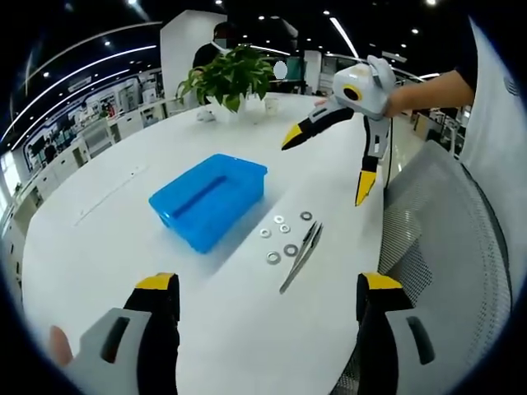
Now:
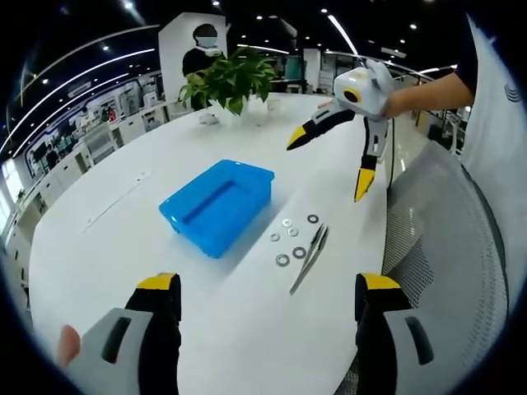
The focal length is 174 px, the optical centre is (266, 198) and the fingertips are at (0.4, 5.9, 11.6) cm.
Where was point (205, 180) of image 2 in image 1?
[197, 174]
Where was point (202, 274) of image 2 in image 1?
[190, 269]
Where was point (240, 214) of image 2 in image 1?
[229, 208]
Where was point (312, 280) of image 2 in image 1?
[304, 278]
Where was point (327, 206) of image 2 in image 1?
[322, 204]
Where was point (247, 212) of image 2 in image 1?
[237, 207]
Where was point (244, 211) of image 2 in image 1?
[234, 206]
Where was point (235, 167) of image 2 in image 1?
[227, 162]
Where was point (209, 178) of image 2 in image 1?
[201, 172]
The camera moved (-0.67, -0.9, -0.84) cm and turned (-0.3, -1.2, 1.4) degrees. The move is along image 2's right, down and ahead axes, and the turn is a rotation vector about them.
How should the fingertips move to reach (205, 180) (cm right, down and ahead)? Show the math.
In image 1: (197, 174)
Lens distortion: small
Corrected for the turn = (197, 174) rotated by (0.3, 1.2, -1.4) degrees = (201, 175)
Disparity in y = 175 - 180 = -5 px, too small to triangulate
Estimated depth ≈ 31.3 cm
Right of the camera ≈ -11.6 cm
Down from the camera ≈ -3.4 cm
From the fingertips = (right, down, depth) - fingertips = (-11.6, -3.4, 31.3) - (0.4, 5.9, 11.6) = (-12.0, -9.3, 19.7) cm
Between the fingers? no
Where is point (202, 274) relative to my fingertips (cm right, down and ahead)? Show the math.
In image 1: (190, 269)
Lens distortion: too large to triangulate
Estimated depth ≈ 21.1 cm
Right of the camera ≈ -8.7 cm
Down from the camera ≈ 10.4 cm
From the fingertips = (right, down, depth) - fingertips = (-8.7, 10.4, 21.1) - (0.4, 5.9, 11.6) = (-9.1, 4.5, 9.5) cm
Between the fingers? no
